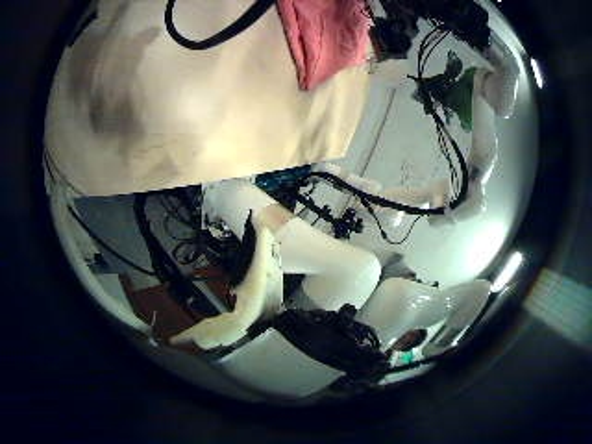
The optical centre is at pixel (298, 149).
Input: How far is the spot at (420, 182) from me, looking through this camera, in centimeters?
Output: Looks like 101.3 centimeters.
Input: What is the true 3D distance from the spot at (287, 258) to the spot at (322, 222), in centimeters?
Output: It's about 159.8 centimeters.
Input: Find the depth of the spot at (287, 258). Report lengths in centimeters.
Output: I'd say 15.4 centimeters.
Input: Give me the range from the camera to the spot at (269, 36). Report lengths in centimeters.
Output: About 16.7 centimeters from the camera.
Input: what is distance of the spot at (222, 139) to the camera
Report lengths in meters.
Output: Roughly 0.186 meters.
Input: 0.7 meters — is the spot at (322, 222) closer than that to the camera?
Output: No
